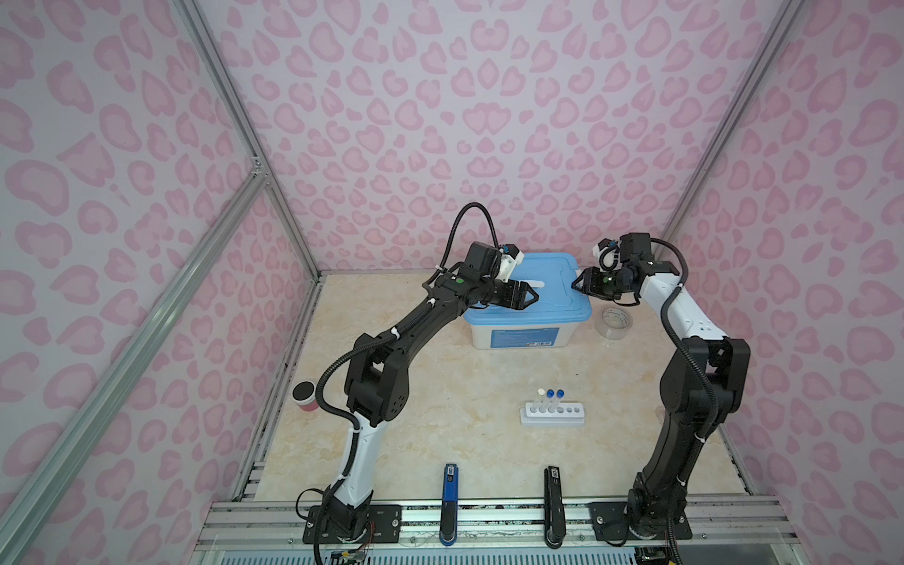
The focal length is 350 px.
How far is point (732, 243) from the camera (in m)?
0.907
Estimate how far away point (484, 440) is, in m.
0.865
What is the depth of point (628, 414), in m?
0.902
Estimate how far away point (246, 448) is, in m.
0.897
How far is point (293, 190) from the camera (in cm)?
102.3
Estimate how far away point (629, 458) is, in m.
0.837
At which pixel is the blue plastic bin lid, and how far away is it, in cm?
(552, 275), 96.6 cm
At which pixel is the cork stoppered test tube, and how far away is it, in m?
(541, 392), 0.769 m
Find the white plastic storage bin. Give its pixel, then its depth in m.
(485, 336), 0.969 m
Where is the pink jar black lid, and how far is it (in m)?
(303, 394), 0.885 m
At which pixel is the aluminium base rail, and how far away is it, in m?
(722, 528), 0.742 m
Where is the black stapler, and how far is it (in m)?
(554, 521), 0.698 m
